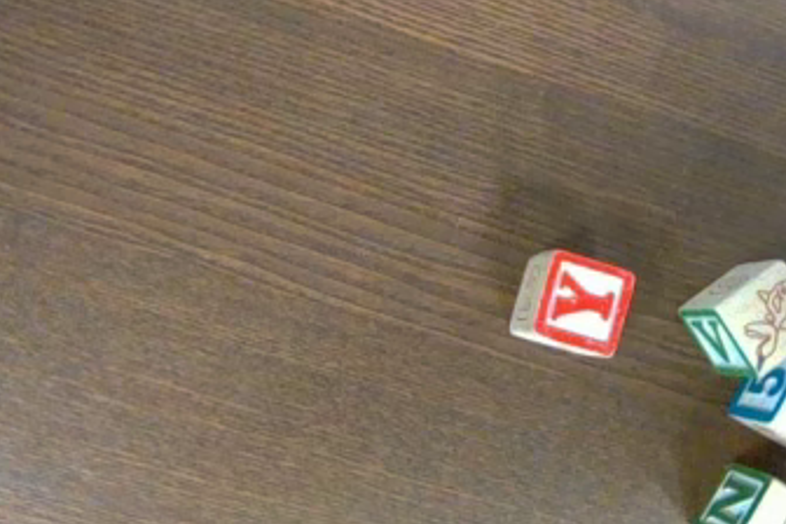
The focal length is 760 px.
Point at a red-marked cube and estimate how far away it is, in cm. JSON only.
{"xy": [574, 302], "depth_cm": 25.5}
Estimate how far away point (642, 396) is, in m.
0.289
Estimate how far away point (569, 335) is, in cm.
25.5
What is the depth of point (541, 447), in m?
0.286
